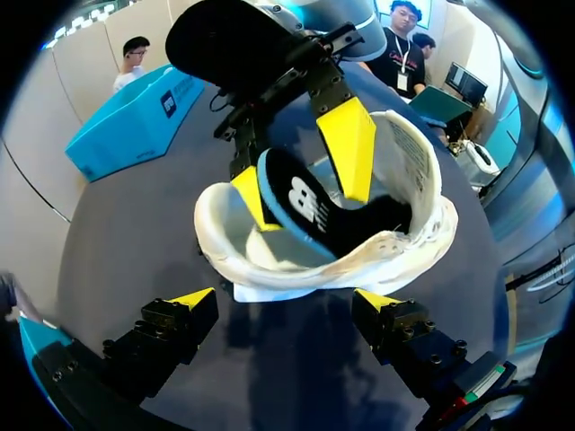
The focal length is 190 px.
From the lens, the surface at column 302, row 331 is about 170mm away.
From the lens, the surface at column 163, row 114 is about 289mm away.
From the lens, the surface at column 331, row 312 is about 178mm away.
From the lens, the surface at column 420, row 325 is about 53mm away.
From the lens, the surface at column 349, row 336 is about 164mm away.
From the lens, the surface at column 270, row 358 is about 156mm away.
